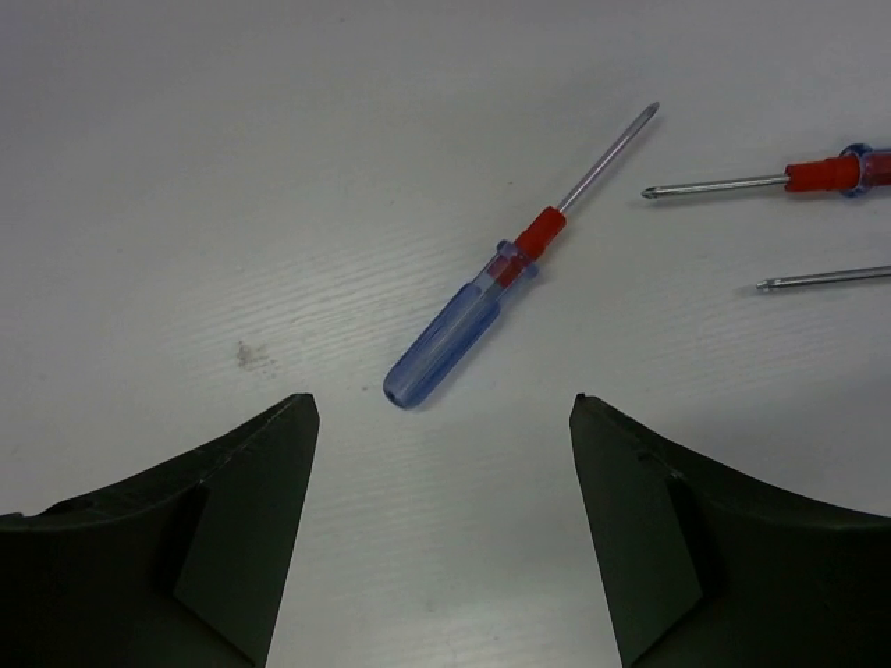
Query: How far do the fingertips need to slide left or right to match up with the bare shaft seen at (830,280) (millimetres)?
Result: Right by 153 mm
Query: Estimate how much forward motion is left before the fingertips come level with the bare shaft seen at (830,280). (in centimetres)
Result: Approximately 7.5 cm
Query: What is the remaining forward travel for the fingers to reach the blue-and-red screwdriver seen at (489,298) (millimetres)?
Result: Approximately 75 mm
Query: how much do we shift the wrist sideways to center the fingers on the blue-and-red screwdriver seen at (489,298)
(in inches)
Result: Right by 0.8 in
